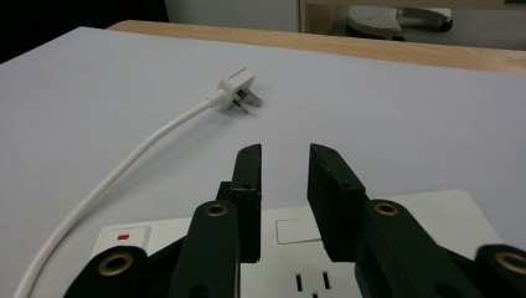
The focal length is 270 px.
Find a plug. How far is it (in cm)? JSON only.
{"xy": [236, 82], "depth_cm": 24.1}
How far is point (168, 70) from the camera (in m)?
0.345
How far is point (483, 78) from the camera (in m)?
0.254
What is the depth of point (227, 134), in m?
0.242
